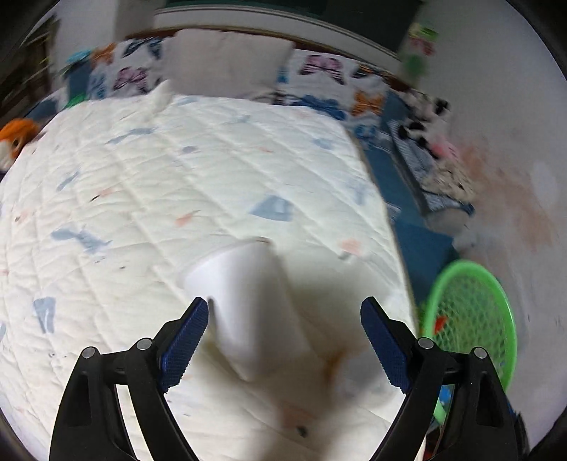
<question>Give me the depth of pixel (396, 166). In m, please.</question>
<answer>1.061 m</answer>
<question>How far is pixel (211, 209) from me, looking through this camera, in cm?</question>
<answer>22.6 cm</answer>
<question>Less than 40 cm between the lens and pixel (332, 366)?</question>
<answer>yes</answer>
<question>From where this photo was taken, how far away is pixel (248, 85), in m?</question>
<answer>0.792 m</answer>
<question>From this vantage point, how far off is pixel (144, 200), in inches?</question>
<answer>8.2 in</answer>
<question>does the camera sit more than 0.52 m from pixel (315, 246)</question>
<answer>no</answer>
